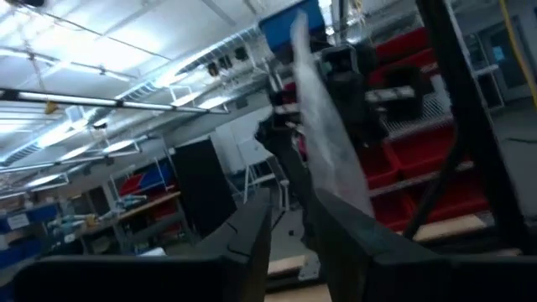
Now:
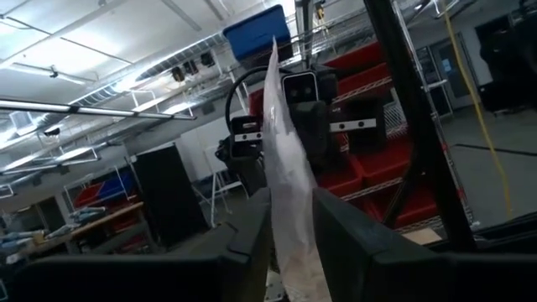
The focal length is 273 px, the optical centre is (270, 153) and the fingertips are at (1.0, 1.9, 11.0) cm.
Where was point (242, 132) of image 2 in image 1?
[281, 103]
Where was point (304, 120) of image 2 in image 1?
[341, 90]
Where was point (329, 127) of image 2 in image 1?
[365, 96]
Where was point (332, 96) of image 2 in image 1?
[370, 71]
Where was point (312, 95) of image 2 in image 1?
[348, 67]
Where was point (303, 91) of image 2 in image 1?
[339, 63]
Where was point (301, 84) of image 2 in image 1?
[338, 58]
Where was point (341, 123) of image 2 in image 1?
[377, 92]
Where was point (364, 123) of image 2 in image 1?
[402, 93]
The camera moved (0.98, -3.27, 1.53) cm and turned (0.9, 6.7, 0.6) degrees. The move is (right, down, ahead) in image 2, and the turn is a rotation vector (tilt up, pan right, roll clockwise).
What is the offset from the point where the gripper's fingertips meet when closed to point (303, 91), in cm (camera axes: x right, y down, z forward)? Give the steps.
Match in image 1: (339, 63)
Lens distortion: small
With the camera's turn undone = (339, 63) rotated by (-0.9, -6.7, -0.6) degrees = (305, 69)
Parallax in y = 69 - 91 = -22 px
Pixels from centre = 69 - 153 = -84 px
Depth = (focal length * move down - pixels from centre * move ahead) / parallax = (273 * (-3.27) - (-84) * 1.53) / (-22) = (-892.71 - (-128.52)) / (-22) = -764.19 / (-22) = 34.7 cm
Right of the camera = (x - centre x) * depth / focal length = (303 - 270) * 34.7 / 273 = 4.2 cm
Down from the camera = (y - centre y) * depth / focal length = (91 - 153) * 34.7 / 273 = -7.9 cm
From the fingertips = (right, down, depth) - fingertips = (4.2, -7.9, 34.7) - (1.0, 1.9, 11.0) = (3.2, -9.8, 23.7) cm
Is that point where the fingertips would close? no
